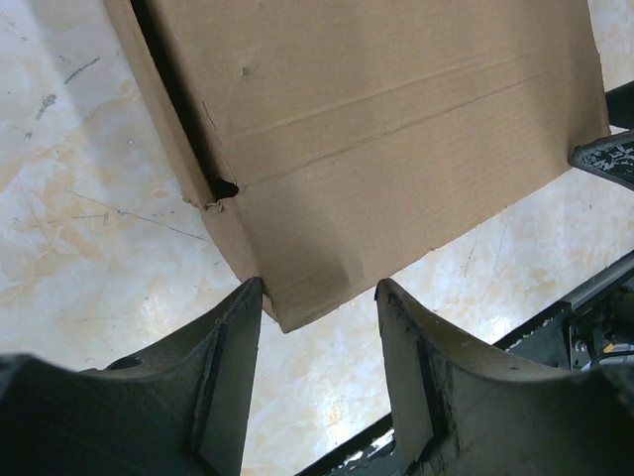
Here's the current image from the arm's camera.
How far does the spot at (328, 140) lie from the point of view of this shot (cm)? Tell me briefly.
Looks like 15.0 cm.
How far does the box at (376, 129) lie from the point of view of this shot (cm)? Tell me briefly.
Looks like 16.0 cm.
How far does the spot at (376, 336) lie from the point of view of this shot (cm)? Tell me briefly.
Looks like 29.3 cm.
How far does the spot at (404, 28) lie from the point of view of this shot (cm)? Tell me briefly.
Looks like 16.5 cm.
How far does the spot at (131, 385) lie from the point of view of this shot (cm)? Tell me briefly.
Looks like 4.9 cm.
